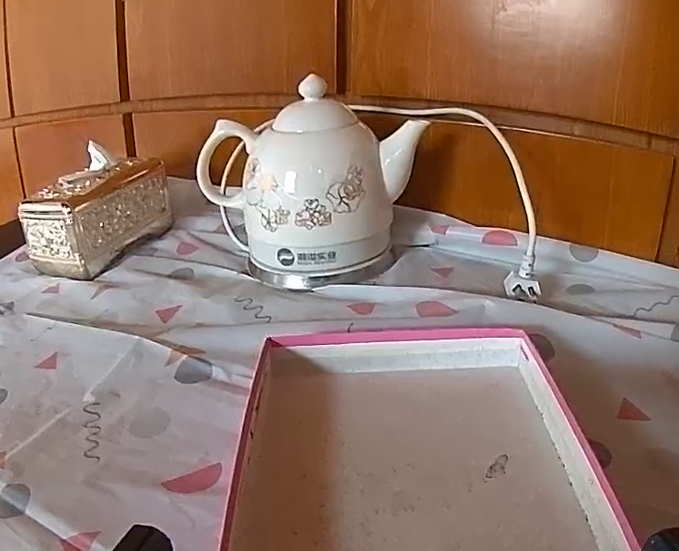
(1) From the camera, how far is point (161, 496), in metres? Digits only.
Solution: 0.292
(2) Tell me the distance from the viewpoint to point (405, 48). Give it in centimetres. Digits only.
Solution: 58.1
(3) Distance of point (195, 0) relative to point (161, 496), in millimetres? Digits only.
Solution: 642
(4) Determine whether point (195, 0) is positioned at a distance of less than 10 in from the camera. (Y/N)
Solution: N
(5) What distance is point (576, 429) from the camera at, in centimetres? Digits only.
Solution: 28.5
